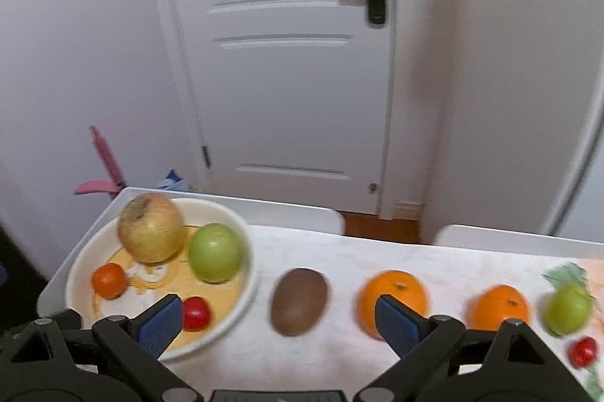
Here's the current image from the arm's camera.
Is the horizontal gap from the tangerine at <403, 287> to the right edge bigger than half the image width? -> no
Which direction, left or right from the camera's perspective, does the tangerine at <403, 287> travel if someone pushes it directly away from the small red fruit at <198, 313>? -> right
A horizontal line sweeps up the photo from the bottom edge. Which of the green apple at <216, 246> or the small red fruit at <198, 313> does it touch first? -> the small red fruit
